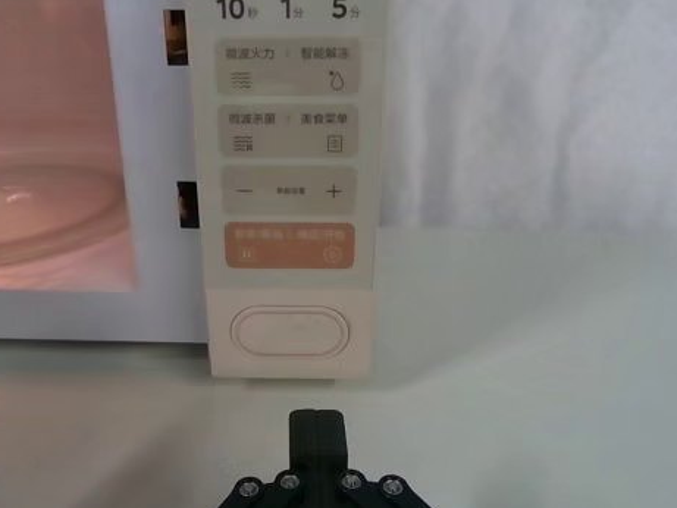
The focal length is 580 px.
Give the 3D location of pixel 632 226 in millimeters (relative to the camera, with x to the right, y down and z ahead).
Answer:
(289, -28, 596)

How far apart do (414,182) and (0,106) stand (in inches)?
15.93

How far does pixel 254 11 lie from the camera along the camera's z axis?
0.714 ft

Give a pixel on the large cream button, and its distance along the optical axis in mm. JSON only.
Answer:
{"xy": [288, 332], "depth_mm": 283}

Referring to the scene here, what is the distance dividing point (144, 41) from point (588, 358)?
0.292 meters

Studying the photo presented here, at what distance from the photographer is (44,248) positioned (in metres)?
0.335

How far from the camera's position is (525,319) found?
0.383 m

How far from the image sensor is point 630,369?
0.342m

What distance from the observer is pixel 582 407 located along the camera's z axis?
0.310 m

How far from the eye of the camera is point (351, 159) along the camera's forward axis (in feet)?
0.807

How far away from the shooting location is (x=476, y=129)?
1.804ft

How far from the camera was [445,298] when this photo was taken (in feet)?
1.314

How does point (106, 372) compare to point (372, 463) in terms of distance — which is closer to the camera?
point (372, 463)

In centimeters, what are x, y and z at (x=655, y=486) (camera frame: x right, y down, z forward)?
(13.7, 10.1, 26.8)

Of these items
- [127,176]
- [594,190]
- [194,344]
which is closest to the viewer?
[127,176]

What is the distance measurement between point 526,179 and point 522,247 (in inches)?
4.77

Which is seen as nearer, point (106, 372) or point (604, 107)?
point (106, 372)

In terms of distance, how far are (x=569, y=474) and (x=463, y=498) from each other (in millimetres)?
52
